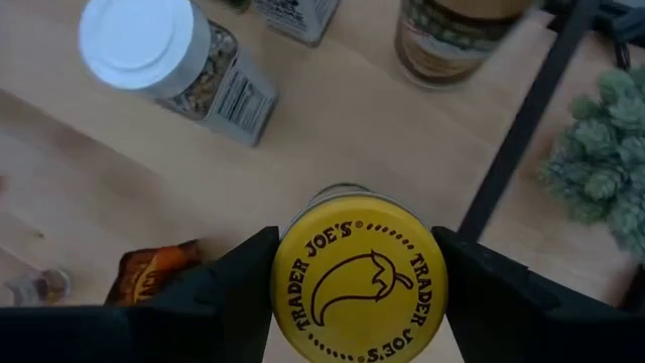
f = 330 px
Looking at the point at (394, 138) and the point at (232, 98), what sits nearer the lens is the point at (232, 98).
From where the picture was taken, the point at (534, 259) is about 33 centimetres away.
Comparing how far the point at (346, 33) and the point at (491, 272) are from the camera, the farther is the point at (346, 33).
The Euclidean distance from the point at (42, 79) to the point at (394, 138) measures 26 centimetres.
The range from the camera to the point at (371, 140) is 21 centimetres.
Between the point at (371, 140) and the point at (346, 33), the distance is 7 centimetres.
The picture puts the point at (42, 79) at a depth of 24 centimetres.
